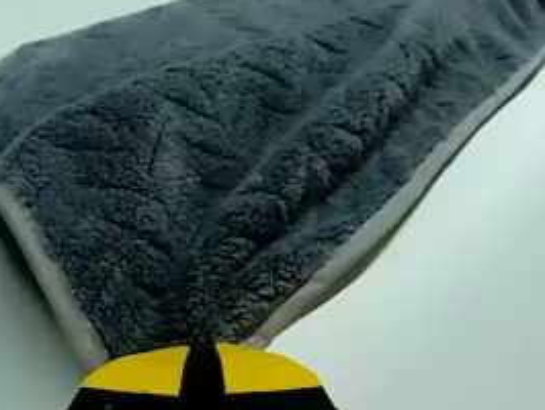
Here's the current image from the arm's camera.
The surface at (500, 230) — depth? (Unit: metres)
0.171 metres
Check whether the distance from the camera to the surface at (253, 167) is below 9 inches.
Yep
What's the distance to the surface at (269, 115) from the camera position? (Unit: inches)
7.7 inches
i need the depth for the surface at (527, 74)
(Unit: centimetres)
25.9 centimetres
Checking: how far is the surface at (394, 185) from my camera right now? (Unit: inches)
7.0 inches
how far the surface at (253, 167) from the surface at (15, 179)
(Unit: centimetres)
10.0 centimetres
